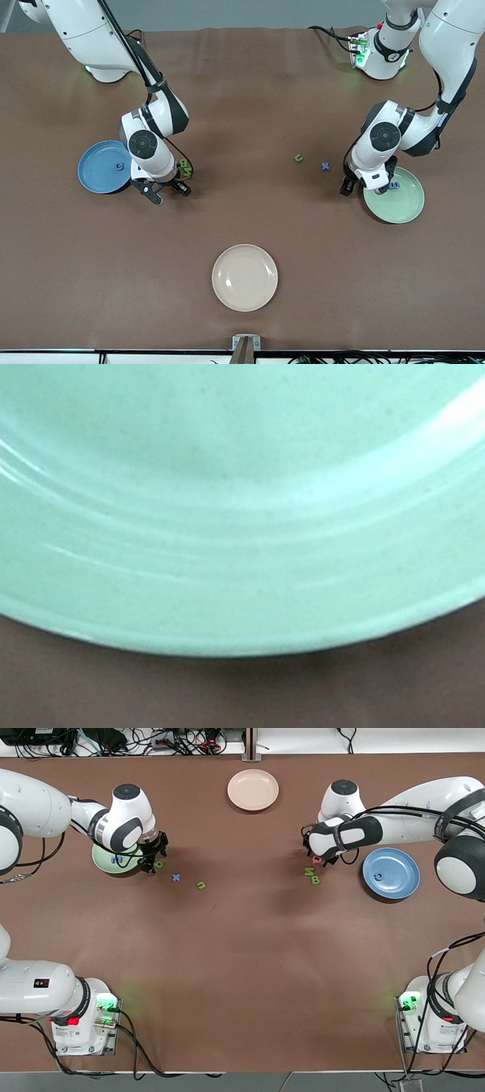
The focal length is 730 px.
Tell me whether the spot at (287, 719) is closer to the camera than the spot at (199, 608). Answer: No.
what is distance of the green plate located at (296, 547) to the camera
Tell me briefly. Answer: It's 0.137m away.
is the spot at (451, 657) closer than 0.3m to the camera Answer: Yes.
Please estimate how far the green plate located at (296, 547) lies from the spot at (202, 560). Tell me briefly. Answer: roughly 0.018m
Tell me the distance between the spot at (451, 657) and the spot at (199, 608). Tell me briefly. Answer: Roughly 0.052m in a straight line.
So is the spot at (349, 563) further from the camera than 0.26m, would you say? Answer: No.
For the spot at (206, 629) and the spot at (110, 411), which is farther from the camera? Tell me briefly. Answer: Farther: the spot at (110, 411)
Determine whether the spot at (202, 560) is located at a distance greater than 0.2m from the camera. Answer: No.
